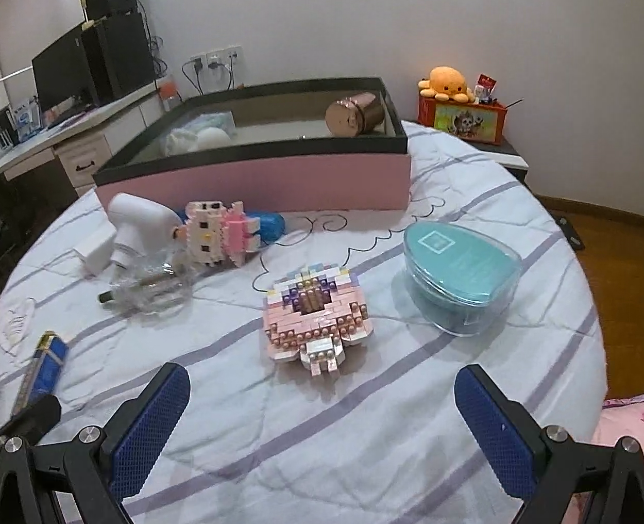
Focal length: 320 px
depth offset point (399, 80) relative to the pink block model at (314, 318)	1003mm.
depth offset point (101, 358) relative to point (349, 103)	-155mm.
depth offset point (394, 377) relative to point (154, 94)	-961mm.
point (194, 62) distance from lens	1143mm.
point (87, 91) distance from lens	1094mm.
